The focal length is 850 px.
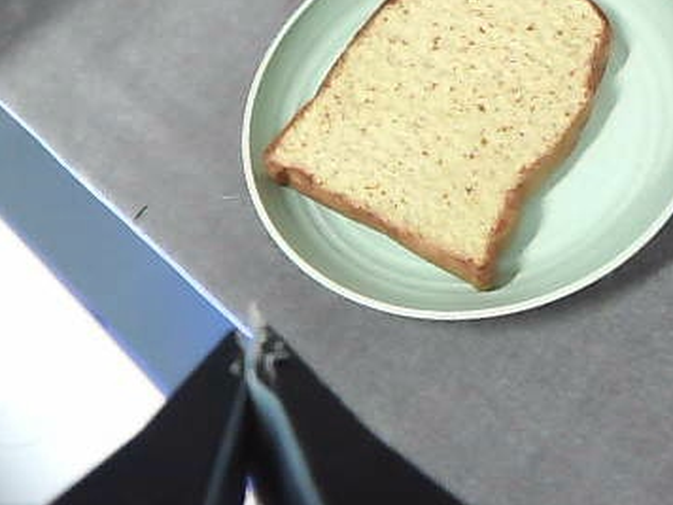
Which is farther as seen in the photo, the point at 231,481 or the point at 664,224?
the point at 664,224

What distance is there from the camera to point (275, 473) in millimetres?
104

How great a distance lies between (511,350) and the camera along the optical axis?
0.35 metres

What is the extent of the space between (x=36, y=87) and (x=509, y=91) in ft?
0.90

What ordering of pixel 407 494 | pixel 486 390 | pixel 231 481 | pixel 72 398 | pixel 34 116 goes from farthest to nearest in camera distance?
pixel 34 116 → pixel 72 398 → pixel 486 390 → pixel 231 481 → pixel 407 494

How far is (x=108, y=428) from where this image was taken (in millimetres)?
393

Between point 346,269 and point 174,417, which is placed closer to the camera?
point 174,417

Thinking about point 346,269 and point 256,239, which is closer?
point 346,269

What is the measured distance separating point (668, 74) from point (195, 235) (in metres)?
0.22

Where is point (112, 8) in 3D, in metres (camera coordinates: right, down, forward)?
(-0.133, -0.145, 0.490)

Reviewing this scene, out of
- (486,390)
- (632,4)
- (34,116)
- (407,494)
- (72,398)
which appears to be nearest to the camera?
(407,494)

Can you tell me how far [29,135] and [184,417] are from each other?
0.41m

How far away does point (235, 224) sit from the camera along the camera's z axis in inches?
16.20

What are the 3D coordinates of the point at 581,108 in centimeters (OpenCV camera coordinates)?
(10.0, -5.9, 35.9)

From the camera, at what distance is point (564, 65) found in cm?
36.8

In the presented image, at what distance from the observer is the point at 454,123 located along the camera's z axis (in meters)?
0.37

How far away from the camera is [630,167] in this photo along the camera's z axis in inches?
14.21

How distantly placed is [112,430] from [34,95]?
0.21 m

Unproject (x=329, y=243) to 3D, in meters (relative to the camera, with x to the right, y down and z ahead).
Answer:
(-0.003, -0.004, 0.380)

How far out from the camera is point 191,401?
10.3 cm

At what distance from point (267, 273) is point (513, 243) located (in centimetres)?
11.1

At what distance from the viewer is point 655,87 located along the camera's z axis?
367 mm
